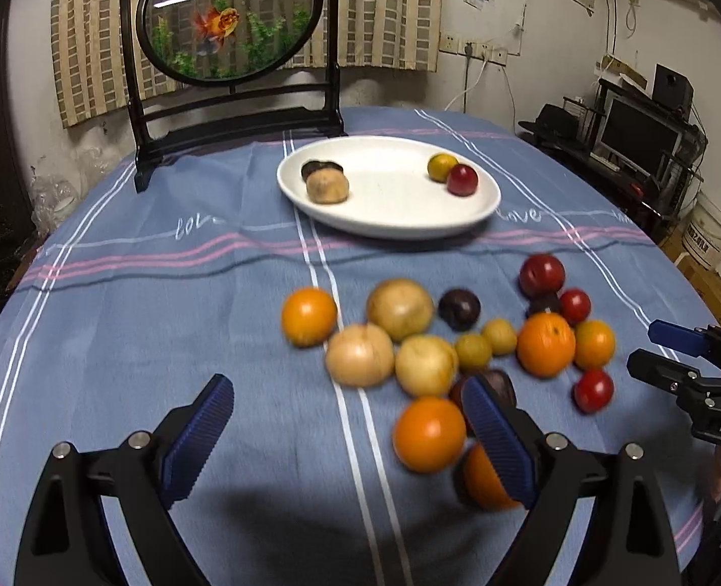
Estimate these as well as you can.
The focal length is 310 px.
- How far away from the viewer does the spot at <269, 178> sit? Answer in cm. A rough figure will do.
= 37
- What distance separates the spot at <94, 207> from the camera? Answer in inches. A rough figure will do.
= 13
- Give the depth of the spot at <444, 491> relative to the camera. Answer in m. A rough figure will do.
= 0.14
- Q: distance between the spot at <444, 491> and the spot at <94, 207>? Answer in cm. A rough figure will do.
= 53
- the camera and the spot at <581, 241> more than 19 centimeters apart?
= Yes.
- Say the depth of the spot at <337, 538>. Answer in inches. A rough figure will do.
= 5
